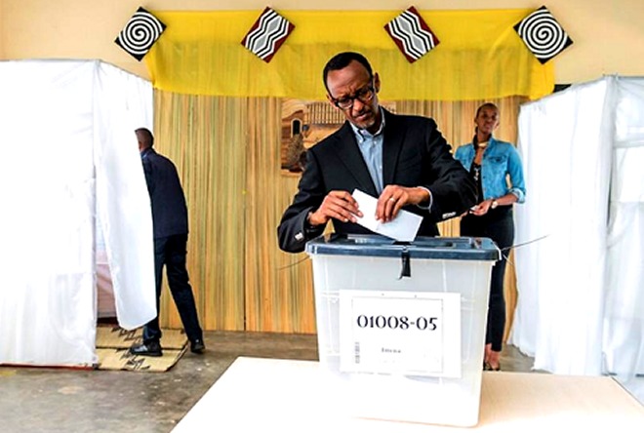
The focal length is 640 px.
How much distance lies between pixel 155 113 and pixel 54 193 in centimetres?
130

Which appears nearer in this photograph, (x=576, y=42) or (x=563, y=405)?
(x=563, y=405)

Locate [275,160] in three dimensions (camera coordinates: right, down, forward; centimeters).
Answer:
(-33, -40, 461)

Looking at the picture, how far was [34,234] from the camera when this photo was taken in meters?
3.53

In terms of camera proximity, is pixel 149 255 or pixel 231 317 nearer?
pixel 149 255

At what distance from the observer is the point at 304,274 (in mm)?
4590

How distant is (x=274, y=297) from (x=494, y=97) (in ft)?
6.84

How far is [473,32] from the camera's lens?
4.39 meters

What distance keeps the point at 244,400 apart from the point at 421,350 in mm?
344

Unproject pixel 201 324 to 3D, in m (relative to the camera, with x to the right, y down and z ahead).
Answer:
(-0.88, 0.79, 4.70)

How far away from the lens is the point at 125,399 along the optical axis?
3.19 metres

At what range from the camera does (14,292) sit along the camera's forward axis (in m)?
3.55

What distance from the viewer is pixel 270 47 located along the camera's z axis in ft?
14.7

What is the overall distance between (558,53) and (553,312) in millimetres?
1862

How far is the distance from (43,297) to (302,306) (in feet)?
5.83

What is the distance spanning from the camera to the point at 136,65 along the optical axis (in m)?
4.71

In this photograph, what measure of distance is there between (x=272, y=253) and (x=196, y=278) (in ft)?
1.96

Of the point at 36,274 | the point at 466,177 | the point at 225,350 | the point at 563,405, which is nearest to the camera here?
the point at 563,405

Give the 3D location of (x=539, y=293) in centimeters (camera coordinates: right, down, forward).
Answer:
(129, 45, 380)

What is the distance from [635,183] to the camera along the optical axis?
118 inches

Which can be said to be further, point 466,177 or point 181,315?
point 181,315

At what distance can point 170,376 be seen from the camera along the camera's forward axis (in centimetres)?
357

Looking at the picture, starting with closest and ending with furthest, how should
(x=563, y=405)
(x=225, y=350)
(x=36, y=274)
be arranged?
(x=563, y=405), (x=36, y=274), (x=225, y=350)
